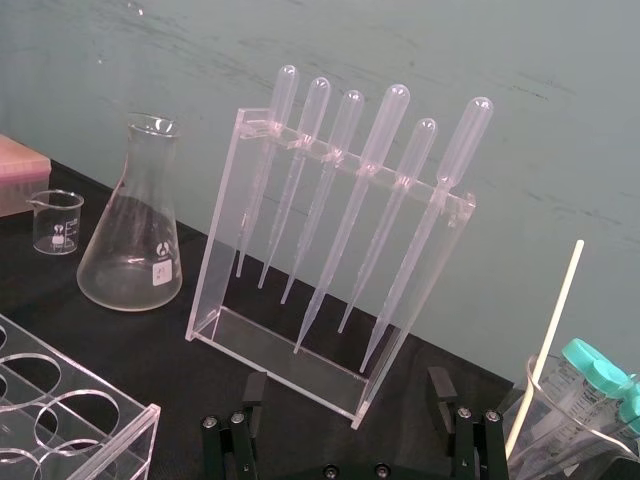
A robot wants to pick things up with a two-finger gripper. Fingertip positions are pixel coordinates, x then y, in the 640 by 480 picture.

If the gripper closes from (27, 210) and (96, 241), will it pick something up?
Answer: Yes

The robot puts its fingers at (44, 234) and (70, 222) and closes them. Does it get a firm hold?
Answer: No

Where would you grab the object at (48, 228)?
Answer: [[14, 225], [94, 229]]

